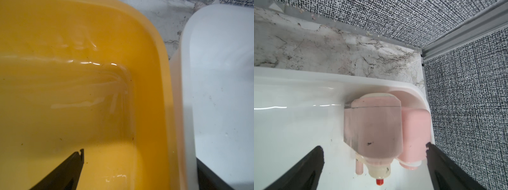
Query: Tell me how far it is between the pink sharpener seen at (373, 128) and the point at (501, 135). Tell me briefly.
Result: About 33.2 cm, straight-line.
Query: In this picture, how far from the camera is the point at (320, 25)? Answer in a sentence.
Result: It's 16.6 cm away.
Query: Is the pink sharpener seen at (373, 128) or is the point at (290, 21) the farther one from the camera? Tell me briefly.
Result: Looks like the point at (290, 21).
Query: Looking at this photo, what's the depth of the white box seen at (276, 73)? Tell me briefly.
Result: Somewhere near 7.5 cm.
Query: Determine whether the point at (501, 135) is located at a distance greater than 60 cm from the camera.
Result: Nope
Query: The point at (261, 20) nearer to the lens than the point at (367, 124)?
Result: Nope
